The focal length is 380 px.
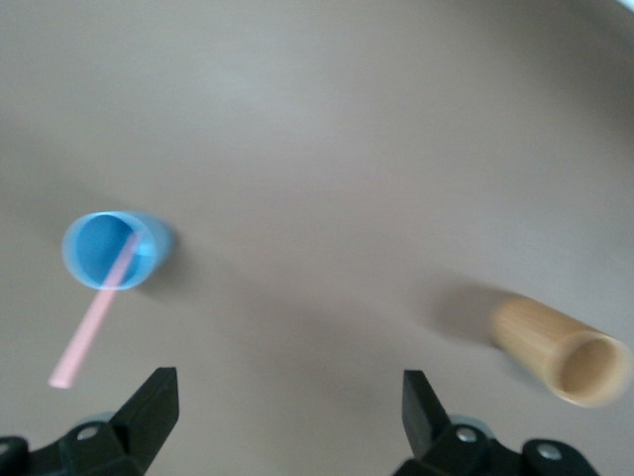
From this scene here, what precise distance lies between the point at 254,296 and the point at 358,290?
0.135 metres

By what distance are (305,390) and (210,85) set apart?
1.336 ft

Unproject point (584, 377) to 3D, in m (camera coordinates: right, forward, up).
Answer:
(0.298, 0.426, -0.155)

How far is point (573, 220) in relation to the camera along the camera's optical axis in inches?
19.74

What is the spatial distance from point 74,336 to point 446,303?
487 millimetres

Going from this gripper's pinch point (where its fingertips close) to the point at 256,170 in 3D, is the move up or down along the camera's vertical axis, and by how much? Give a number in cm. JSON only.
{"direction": "up", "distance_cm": 14.5}

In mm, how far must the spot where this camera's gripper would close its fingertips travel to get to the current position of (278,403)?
392

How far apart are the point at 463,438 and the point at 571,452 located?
0.082 ft

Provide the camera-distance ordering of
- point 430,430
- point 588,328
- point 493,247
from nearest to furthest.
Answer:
1. point 430,430
2. point 588,328
3. point 493,247

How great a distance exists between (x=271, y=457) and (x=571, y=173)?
553 millimetres

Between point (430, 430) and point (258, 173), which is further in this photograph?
point (258, 173)

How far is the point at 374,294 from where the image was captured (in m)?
0.503

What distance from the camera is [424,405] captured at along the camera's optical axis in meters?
0.120

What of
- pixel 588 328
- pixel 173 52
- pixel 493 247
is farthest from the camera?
pixel 493 247

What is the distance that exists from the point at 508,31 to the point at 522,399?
0.488 m

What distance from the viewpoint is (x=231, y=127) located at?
463mm

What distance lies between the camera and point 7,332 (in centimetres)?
48.6

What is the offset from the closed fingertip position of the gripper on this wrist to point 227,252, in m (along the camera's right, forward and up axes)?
(-0.106, 0.321, 0.044)

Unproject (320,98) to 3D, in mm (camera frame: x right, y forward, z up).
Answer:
(1, 463, 170)

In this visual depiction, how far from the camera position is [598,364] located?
418mm

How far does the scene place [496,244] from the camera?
50.1cm

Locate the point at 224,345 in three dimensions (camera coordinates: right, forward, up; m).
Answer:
(-0.125, 0.502, -0.139)

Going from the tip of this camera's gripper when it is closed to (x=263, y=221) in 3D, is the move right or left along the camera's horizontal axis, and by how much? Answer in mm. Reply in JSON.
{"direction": "left", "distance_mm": 60}

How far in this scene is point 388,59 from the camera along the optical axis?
18.13 inches

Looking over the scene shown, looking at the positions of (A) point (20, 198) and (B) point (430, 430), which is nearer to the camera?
(B) point (430, 430)

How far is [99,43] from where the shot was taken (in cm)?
44.1

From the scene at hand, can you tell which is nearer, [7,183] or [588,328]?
[588,328]
